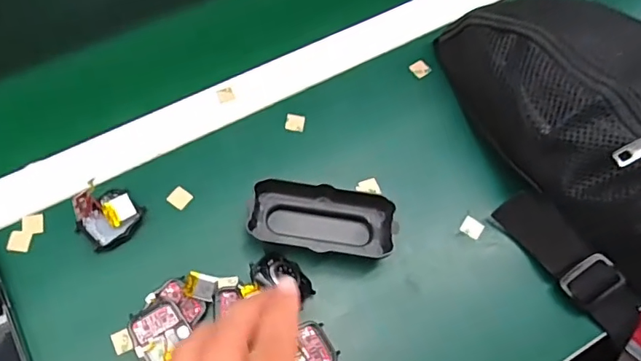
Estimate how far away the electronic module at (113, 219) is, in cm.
37.7
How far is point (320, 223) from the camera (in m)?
0.383
